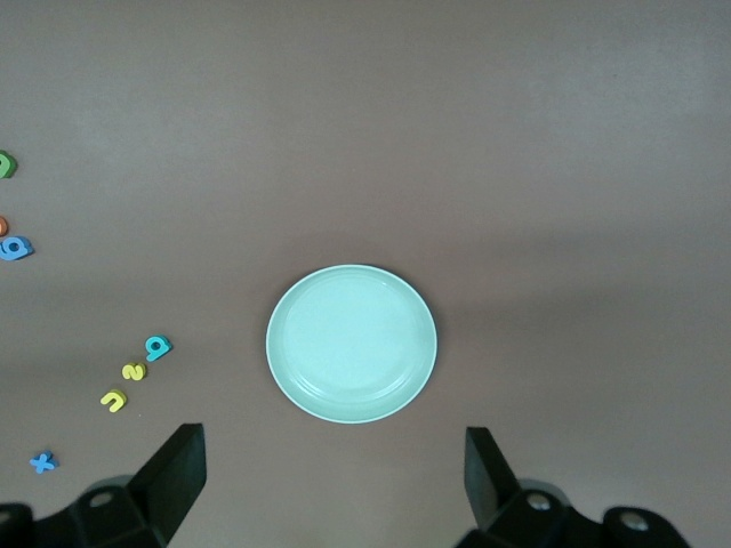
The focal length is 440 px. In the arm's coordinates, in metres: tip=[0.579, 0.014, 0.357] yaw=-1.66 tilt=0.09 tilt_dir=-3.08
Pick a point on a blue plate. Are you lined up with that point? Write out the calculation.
Blue plate: at (351, 333)
Where the gripper would land: (351, 267)
Error right in the image ~ -0.002 m
Error up in the image ~ -0.086 m
Image right, in the arm's axes = (cos(yaw), sin(yaw)) = (cos(-1.66), sin(-1.66)) = (-0.089, -0.996)
Image up, in the arm's axes = (-sin(yaw), cos(yaw)) = (0.996, -0.089)
Move = error right * image right + error up * image up = -0.002 * (-0.089, -0.996) + (-0.086) * (0.996, -0.089) = (-0.085, 0.010) m
Goal = tip + move = (0.579, 0.014) + (-0.085, 0.010) = (0.494, 0.024) m
Length of the move = sqrt((-0.085)**2 + 0.010**2) = 0.086 m
Lined up (within 0.02 m)? 0.086 >= 0.02, so no
